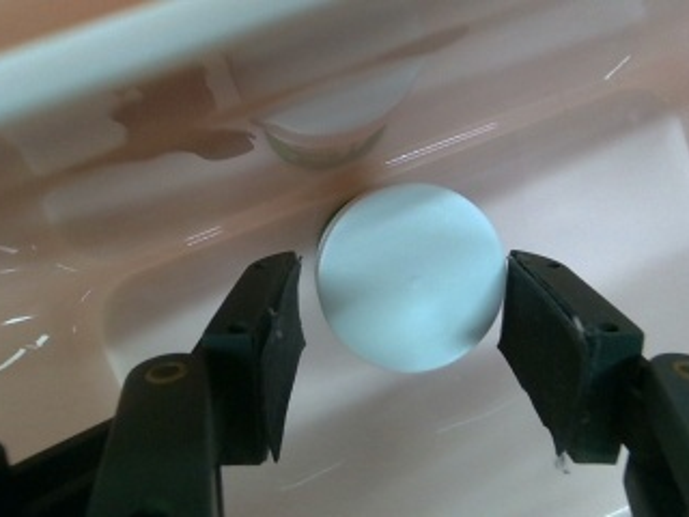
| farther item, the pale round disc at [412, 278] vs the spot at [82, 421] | spot at [82, 421] |
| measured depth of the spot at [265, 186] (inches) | 5.7 |
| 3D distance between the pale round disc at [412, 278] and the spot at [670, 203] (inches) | 5.0 |
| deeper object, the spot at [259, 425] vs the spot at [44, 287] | spot at [44, 287] |
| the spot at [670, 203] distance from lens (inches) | 6.2 |
